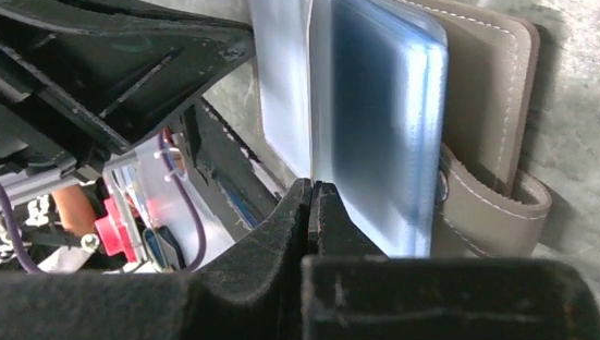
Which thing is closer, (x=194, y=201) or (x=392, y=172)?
(x=392, y=172)

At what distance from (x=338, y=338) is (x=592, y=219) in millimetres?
106

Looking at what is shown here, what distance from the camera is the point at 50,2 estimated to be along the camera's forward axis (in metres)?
0.199

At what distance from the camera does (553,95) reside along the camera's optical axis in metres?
0.107

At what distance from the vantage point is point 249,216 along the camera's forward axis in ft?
1.176

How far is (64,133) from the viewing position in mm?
224

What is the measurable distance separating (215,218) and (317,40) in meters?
0.310

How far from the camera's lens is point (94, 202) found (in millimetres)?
1519

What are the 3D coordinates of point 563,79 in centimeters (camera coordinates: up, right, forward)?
(2.1, 6.1, 10.4)

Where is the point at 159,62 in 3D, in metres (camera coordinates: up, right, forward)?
(0.050, -0.065, 0.221)

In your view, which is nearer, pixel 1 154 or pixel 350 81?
pixel 350 81

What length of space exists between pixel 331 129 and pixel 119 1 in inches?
4.71

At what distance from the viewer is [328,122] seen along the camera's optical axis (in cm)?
18.3

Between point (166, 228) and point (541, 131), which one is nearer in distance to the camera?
point (541, 131)

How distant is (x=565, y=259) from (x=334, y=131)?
0.090 m

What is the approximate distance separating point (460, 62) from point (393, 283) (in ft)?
0.339

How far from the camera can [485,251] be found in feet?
0.418

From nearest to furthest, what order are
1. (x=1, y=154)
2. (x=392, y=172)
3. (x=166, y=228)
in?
(x=392, y=172)
(x=1, y=154)
(x=166, y=228)

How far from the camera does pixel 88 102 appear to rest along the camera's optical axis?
0.715 ft

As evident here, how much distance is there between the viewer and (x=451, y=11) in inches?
4.73

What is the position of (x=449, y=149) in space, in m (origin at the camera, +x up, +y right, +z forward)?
(0.006, 0.045, 0.138)

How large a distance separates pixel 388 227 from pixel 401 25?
6.7 cm

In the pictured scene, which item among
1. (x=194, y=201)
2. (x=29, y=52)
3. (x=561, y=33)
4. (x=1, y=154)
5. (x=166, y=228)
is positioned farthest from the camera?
(x=166, y=228)
